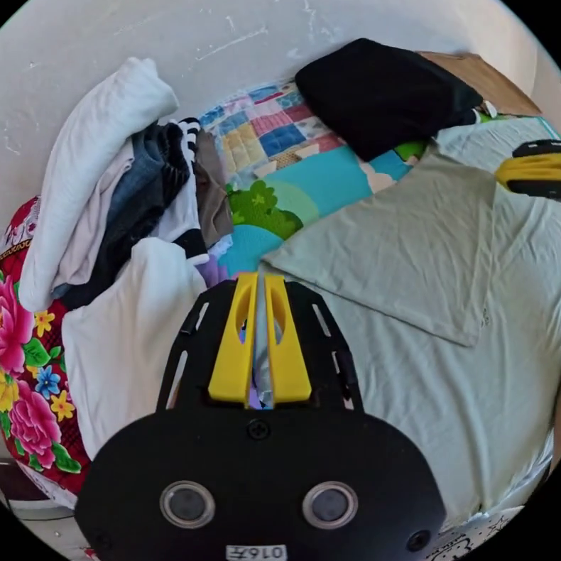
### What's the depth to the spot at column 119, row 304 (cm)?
About 30.0 centimetres.

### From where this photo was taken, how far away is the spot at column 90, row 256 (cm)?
About 28.9 centimetres.

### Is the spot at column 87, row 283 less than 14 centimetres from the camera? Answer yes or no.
No.

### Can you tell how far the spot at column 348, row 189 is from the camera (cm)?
About 39.5 centimetres.

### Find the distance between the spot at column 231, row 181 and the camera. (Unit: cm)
About 50.7 centimetres.

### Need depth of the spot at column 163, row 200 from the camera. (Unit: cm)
About 31.1 centimetres.

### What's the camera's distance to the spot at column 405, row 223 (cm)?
About 34.0 centimetres.

